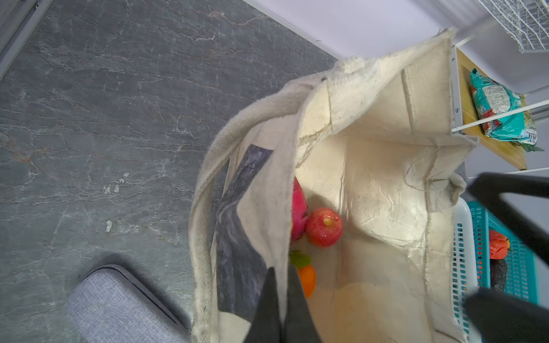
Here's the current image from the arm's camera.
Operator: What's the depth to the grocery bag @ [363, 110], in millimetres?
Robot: 115 mm or so.
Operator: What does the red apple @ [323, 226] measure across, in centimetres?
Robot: About 5.7 cm, judging by the image.
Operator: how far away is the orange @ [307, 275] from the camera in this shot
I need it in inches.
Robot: Close to 11.4 in.
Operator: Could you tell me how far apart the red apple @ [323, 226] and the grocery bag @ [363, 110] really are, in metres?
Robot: That's roughly 0.231 m.
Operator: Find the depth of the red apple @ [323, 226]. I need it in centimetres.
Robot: Maybe 31.1 cm.
